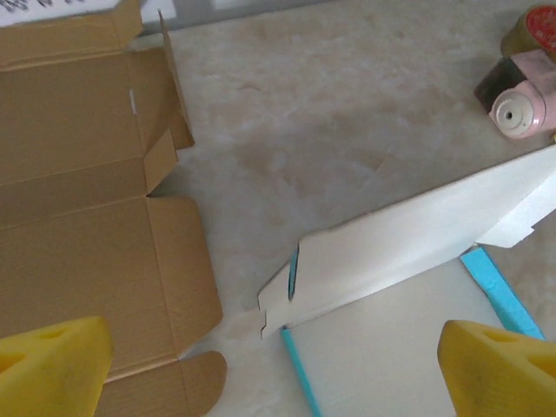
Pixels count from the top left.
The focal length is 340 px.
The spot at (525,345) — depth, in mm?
74
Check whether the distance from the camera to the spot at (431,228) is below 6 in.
No.
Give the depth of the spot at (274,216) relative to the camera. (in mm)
339
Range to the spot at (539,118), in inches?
14.0
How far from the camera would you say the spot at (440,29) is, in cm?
46.6
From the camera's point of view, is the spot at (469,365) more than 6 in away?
No.
